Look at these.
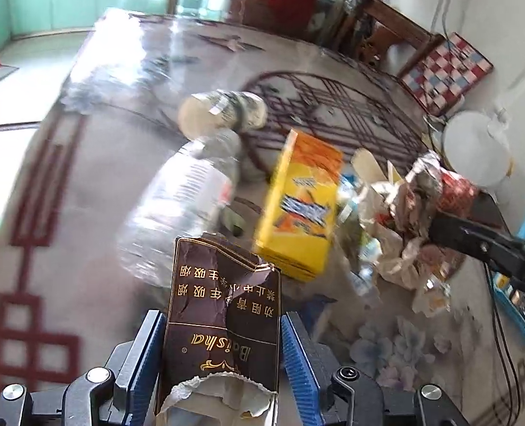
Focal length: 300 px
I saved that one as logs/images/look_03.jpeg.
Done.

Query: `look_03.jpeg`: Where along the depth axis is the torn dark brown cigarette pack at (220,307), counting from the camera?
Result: around 10.3 cm
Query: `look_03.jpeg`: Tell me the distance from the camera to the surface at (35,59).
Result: around 149.4 cm
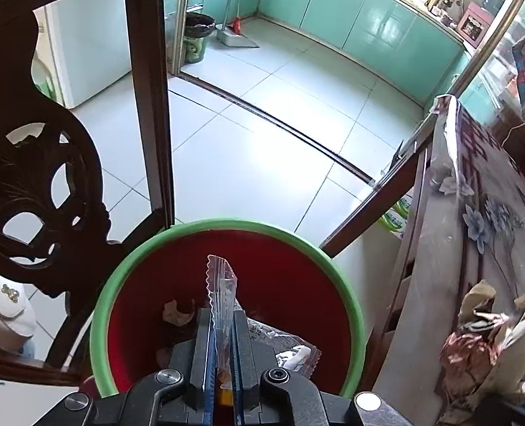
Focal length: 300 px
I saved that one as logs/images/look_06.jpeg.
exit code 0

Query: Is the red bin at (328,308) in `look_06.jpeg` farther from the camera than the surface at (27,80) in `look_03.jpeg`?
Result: no
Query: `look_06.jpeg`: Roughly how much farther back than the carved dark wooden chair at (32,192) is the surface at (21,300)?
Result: around 5.3 cm
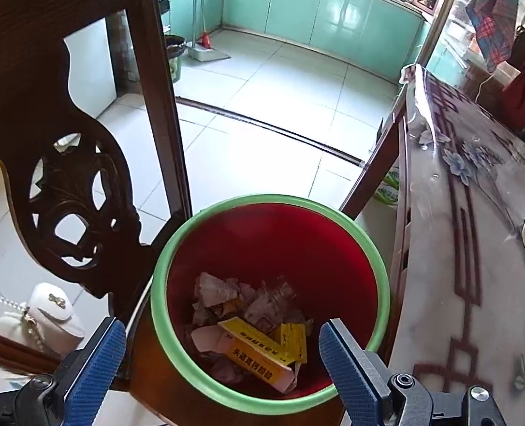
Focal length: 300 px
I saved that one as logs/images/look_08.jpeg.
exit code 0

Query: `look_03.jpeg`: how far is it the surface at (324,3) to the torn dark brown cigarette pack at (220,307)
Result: around 137.0 cm
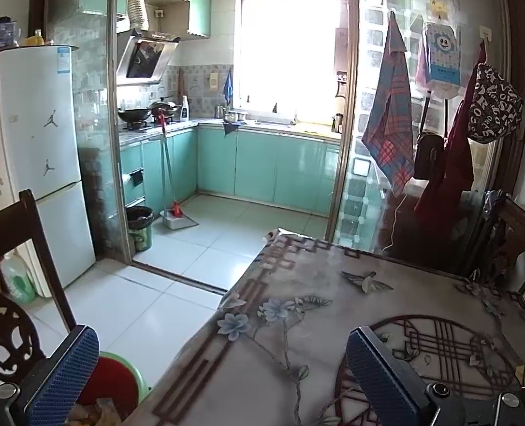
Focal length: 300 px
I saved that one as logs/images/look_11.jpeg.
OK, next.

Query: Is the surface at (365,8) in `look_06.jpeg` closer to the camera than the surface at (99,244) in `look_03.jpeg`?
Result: no
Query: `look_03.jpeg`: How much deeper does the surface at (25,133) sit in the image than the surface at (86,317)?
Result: around 93.2 cm
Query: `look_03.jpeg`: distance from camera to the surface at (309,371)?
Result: around 7.9 cm
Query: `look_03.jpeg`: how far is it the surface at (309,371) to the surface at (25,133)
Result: around 164.7 cm
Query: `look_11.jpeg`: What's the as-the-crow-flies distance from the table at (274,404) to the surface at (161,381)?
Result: around 17.3 cm
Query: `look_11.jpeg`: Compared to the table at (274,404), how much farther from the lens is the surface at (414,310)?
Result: around 21.3 cm
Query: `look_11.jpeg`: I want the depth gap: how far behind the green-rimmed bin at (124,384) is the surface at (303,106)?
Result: around 250.6 cm
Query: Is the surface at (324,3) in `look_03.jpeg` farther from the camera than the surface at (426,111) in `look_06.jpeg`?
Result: no
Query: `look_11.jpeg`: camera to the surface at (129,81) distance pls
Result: around 233.8 cm
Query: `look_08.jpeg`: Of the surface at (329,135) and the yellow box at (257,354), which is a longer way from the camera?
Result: the surface at (329,135)
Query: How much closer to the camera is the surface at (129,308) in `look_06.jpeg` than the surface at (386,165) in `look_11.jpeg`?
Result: 86.9 cm
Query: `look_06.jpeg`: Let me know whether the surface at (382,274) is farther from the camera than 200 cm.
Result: no
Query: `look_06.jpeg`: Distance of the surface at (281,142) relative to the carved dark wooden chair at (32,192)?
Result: around 126.0 cm
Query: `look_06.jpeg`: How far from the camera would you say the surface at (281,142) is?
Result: around 139.3 cm
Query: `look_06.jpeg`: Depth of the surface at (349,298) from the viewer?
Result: around 27.5 cm
